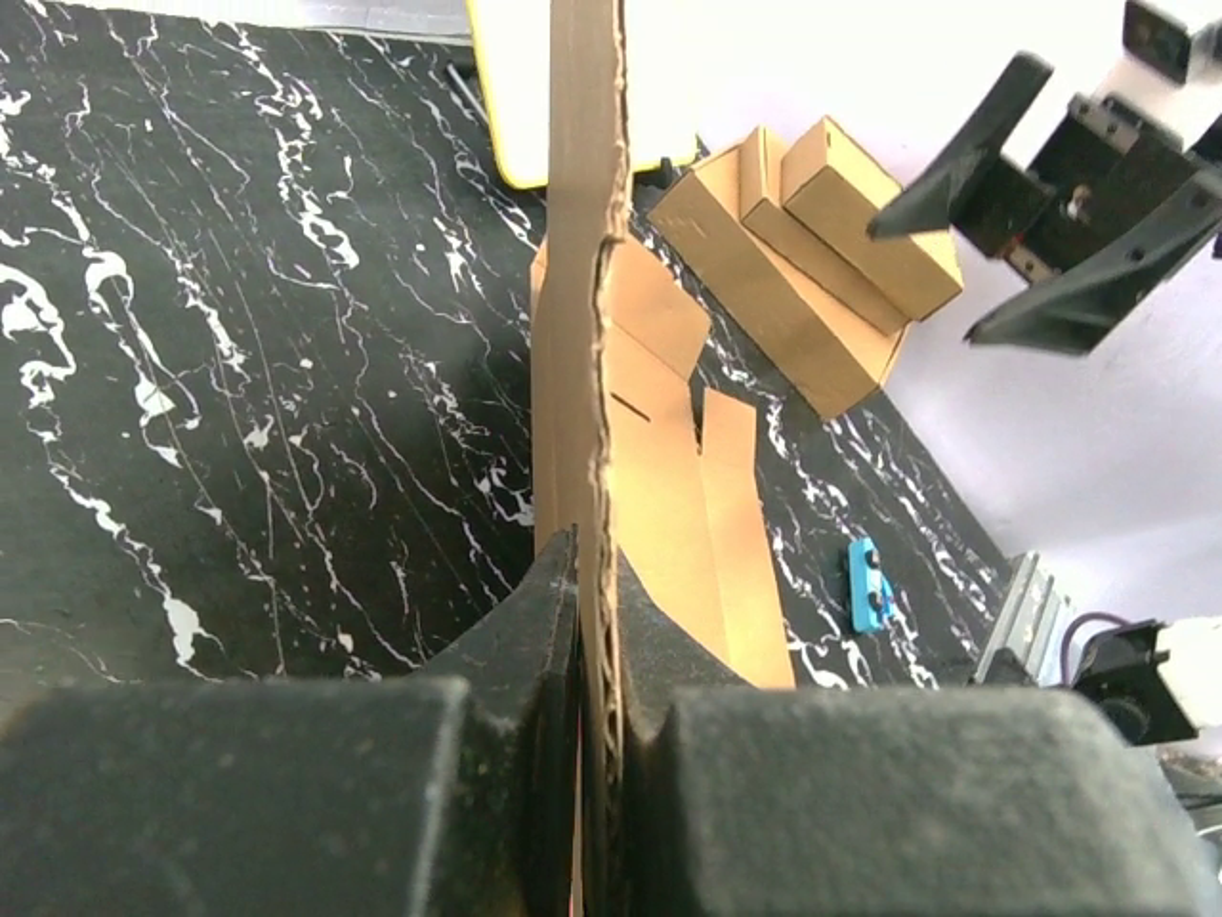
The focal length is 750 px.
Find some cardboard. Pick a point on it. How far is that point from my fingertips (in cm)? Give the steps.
Where the fingertips would meet: at (587, 559), depth: about 14.9 cm
Cardboard: at (833, 186), depth: about 62.7 cm
Forward = object depth - fingertip depth = 62.7 - 14.9 = 47.8 cm
Right of the fingertips: about 20.1 cm
Down from the fingertips: about -25.2 cm
Total distance = sqrt(forward^2 + right^2 + down^2) = sqrt(47.8^2 + 20.1^2 + (-25.2)^2) = 57.7 cm
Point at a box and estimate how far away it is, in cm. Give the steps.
Location: (829, 352)
Edges: (686, 177), (876, 391)
Size in the image = sqrt((876 - 686)^2 + (391 - 177)^2) = 286 px
True size: about 25.7 cm
Distance from the camera = focal length * true size / size in the image = 750 * 25.7 / 286 = 67.4 cm
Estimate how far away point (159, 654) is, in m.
0.297
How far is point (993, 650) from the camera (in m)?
0.691
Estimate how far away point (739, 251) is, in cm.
67.0
